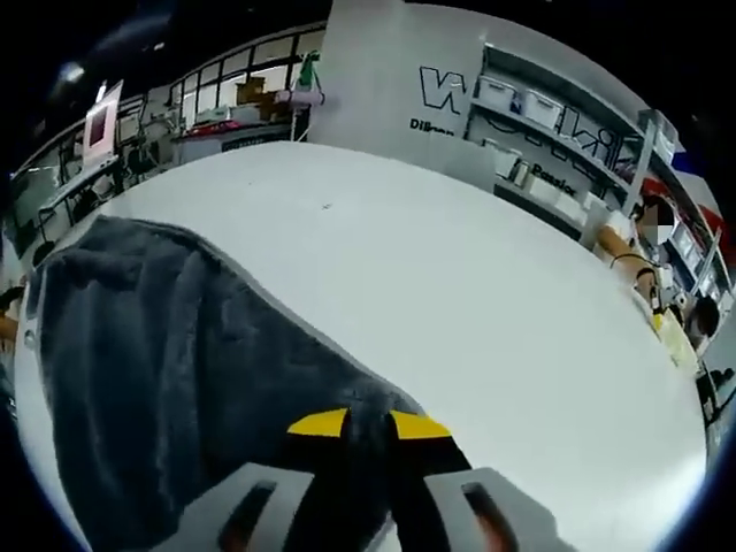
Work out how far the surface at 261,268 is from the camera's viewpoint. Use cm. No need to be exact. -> 24 centimetres
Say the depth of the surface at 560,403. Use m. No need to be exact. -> 0.17 metres
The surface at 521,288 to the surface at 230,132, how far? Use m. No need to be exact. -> 2.40 metres
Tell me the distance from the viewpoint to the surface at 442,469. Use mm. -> 61 millimetres
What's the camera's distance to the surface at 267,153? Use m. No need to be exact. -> 0.69 metres
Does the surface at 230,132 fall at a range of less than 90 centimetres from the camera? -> no
